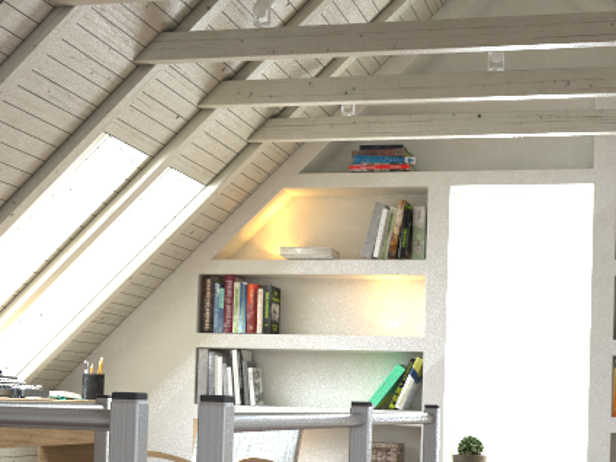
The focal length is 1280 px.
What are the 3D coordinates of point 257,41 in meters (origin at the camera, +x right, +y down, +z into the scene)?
(-0.15, -0.57, 3.99)

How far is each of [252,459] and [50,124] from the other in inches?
50.9

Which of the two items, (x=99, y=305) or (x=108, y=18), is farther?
(x=99, y=305)

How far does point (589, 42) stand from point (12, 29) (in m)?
1.61

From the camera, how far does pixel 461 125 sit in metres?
5.03

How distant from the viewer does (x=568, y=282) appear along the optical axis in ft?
18.6

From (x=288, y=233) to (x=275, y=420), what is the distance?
14.2 ft

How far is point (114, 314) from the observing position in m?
5.69

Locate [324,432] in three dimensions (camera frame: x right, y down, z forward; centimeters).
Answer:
(8, 91, 574)

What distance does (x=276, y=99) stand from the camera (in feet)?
15.1

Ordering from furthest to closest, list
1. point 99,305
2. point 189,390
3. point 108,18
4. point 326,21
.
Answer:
point 189,390 > point 99,305 > point 326,21 > point 108,18

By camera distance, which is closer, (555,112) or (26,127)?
(26,127)

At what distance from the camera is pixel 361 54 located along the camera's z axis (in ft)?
12.9

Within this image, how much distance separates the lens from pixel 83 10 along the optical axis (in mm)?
3592

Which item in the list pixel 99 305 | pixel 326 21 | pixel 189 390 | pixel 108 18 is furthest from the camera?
pixel 189 390

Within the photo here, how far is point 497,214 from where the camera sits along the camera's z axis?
18.9 ft

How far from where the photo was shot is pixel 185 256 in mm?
5765

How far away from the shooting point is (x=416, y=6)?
5447 mm

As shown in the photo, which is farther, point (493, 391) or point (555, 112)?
point (493, 391)

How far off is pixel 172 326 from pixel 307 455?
2.79 ft

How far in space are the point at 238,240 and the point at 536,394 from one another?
59.7 inches

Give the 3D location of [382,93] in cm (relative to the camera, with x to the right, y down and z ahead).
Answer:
(26, -47, 450)

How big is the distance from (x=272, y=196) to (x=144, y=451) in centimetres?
440
